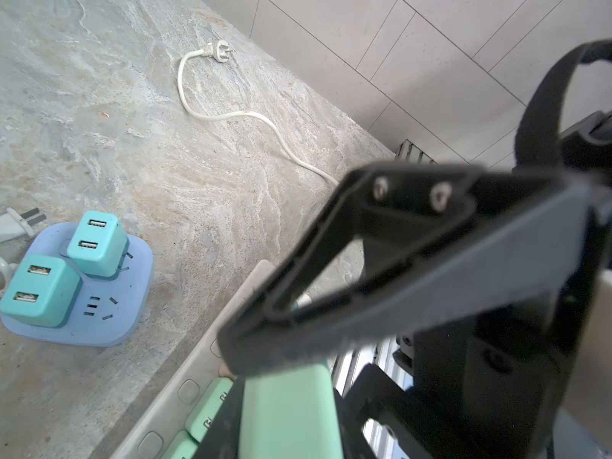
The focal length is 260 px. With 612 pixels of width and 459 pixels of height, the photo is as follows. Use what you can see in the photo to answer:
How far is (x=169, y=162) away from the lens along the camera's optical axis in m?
0.328

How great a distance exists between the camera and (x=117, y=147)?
30.3 cm

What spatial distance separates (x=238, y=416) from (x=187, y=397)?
0.183 metres

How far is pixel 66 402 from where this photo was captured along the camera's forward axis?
0.188 m

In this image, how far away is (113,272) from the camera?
20.6cm

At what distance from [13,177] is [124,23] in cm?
29.9

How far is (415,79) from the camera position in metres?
0.551

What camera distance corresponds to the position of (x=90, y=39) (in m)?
0.355

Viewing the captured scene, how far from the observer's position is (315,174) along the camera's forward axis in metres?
0.444

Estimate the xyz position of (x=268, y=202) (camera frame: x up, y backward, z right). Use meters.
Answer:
(0.036, -0.374, -0.058)

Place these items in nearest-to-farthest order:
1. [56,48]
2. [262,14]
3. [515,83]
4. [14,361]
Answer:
[14,361]
[56,48]
[515,83]
[262,14]

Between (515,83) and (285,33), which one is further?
(285,33)

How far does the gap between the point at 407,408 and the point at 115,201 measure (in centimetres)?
32.7

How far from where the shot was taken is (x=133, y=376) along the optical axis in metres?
0.216

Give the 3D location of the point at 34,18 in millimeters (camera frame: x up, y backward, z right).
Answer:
(271, -329, -371)

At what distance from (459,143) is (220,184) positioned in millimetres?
525

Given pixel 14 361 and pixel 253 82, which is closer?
pixel 14 361

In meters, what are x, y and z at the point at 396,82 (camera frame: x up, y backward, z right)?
(0.280, -0.564, 0.181)

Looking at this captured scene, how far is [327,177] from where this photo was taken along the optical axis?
1.473 feet

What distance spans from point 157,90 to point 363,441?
0.456 metres

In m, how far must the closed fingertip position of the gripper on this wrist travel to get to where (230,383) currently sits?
0.121

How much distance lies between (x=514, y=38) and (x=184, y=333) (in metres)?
0.644

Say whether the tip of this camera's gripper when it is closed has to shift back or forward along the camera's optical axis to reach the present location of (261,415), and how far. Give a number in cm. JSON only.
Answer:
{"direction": "back", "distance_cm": 2.5}

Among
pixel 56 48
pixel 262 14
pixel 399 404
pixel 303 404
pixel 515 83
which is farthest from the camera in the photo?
pixel 262 14

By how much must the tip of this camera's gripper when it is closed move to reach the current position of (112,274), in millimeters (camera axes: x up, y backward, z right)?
(20, -114, -158)

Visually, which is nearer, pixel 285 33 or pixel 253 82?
pixel 253 82

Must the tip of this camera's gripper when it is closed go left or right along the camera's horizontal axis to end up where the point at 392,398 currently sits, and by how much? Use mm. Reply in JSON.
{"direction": "right", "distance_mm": 52}
